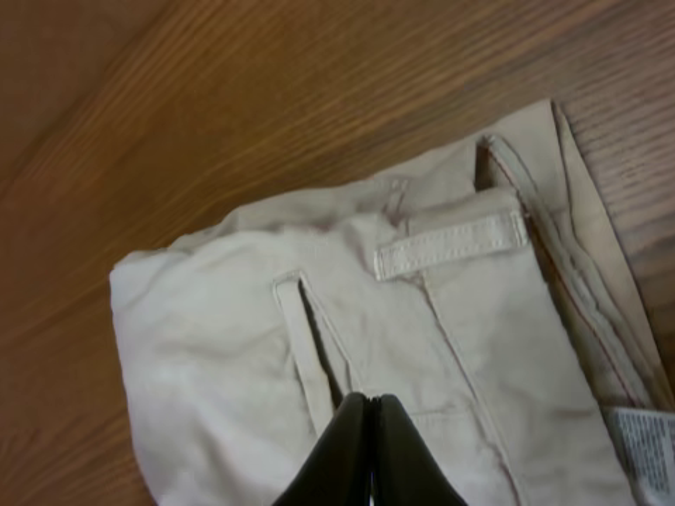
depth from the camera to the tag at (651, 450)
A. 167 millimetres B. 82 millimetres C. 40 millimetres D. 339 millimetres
A. 167 millimetres
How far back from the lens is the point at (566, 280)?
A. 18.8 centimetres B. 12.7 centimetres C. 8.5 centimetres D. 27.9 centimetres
A. 18.8 centimetres
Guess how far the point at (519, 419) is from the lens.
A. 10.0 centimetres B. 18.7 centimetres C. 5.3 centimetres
B. 18.7 centimetres
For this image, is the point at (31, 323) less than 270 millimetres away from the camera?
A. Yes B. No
B. No
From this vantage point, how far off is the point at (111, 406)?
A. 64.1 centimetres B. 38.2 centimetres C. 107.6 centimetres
B. 38.2 centimetres
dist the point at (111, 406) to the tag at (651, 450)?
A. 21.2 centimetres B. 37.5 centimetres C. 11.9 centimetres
B. 37.5 centimetres
